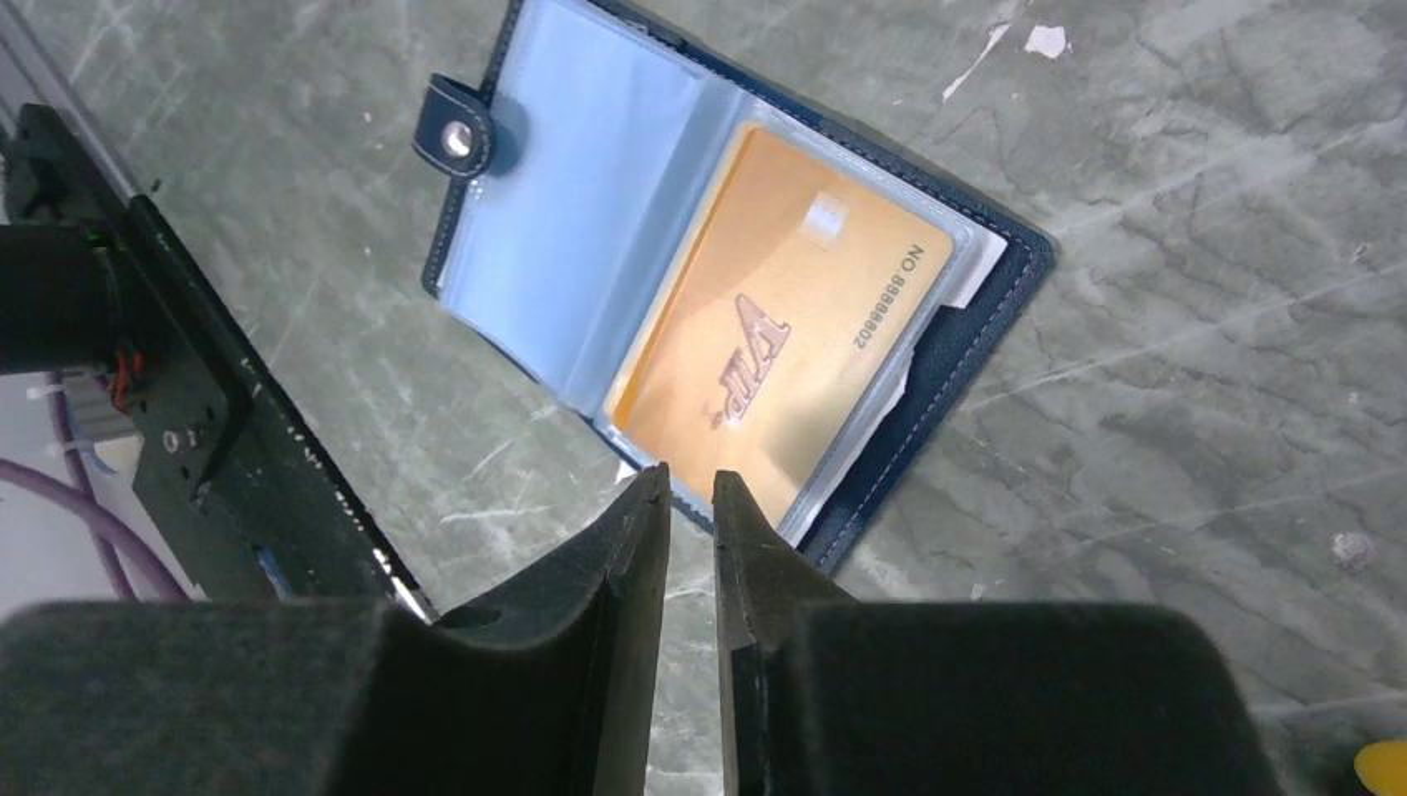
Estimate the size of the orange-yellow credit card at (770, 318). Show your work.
Actual size: about 8.5 cm
Endpoints: (678, 477), (852, 179)
Size in the image = sqrt((852 - 678)^2 + (477 - 179)^2) = 345 px
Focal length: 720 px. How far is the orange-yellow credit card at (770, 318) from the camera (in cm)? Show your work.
Distance = focal length * actual size / size in the image = 720 * 8.5 / 345 = 17.7 cm
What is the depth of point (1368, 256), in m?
0.124
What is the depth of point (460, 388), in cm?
23.9
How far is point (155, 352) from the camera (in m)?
0.312
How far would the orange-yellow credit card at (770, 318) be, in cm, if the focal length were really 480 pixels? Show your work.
Distance = focal length * actual size / size in the image = 480 * 8.5 / 345 = 11.8 cm
